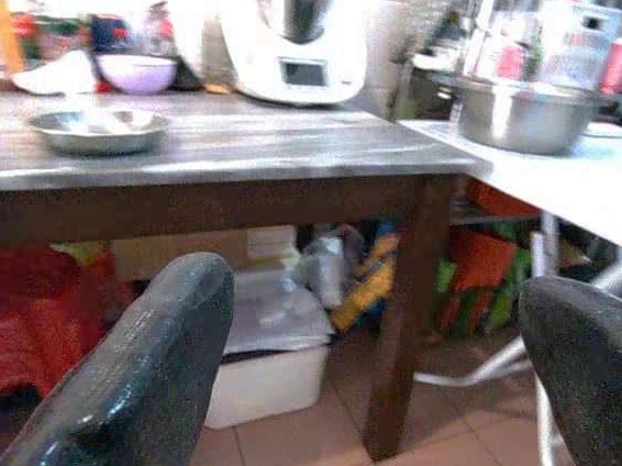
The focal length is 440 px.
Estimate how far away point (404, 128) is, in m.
0.87
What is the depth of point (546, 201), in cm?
59.9
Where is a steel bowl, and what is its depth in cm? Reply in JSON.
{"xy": [96, 136], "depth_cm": 50.6}
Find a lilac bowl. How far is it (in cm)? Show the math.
Position in the image: (135, 75)
Opposite edges: (102, 73), (174, 76)
Span in pixels = sqrt((174 - 102)^2 + (76 - 73)^2) = 72 px
Real span ≈ 13.9 cm
Distance = focal length * real span / span in pixels = 440 * 13.9 / 72 = 84.9 cm
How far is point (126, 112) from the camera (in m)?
0.62
